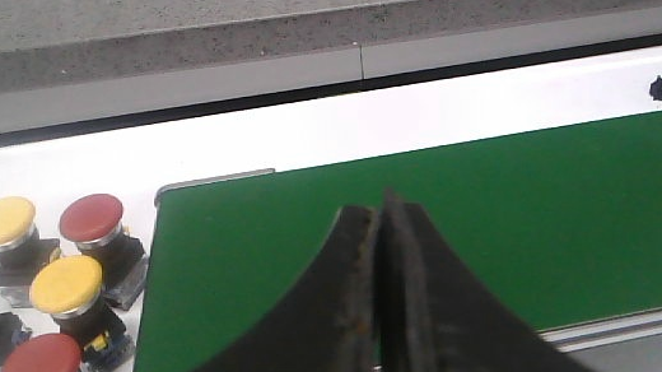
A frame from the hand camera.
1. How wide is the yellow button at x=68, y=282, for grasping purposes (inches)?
1.5
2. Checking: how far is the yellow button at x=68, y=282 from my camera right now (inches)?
14.0
